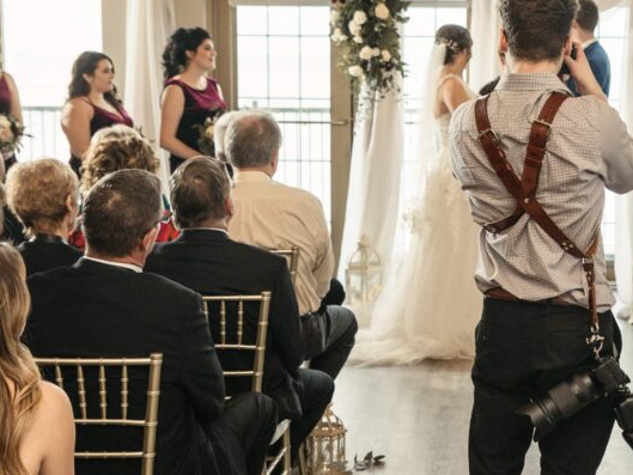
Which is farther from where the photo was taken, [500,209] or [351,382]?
[351,382]

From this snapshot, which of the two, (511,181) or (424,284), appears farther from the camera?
(424,284)

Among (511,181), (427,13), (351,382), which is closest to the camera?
(511,181)

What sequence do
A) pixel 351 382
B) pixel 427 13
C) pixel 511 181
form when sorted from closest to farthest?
pixel 511 181 → pixel 351 382 → pixel 427 13

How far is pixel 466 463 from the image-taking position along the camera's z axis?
16.5 ft

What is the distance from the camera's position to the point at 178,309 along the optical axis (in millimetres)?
3165

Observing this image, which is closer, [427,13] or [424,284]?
[424,284]

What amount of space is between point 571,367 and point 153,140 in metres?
5.69

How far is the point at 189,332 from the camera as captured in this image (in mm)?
3187

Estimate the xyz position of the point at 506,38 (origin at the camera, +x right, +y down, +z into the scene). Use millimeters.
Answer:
(435, -457, 2998)

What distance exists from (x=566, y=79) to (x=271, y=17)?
3.27 meters

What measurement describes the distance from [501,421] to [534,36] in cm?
89

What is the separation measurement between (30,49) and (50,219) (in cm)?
569

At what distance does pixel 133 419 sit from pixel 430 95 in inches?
163

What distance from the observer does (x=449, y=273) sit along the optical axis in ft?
21.7

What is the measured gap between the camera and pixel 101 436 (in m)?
3.18

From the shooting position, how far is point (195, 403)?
129 inches

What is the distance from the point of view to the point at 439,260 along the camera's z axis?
6616mm

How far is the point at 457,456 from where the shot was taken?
5.03 meters

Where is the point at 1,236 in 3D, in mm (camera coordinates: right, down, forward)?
(-805, -4, 3609)

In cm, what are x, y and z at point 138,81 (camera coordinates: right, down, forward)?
(-108, -96, 844)

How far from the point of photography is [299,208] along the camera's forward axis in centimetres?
468

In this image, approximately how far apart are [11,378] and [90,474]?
85 centimetres
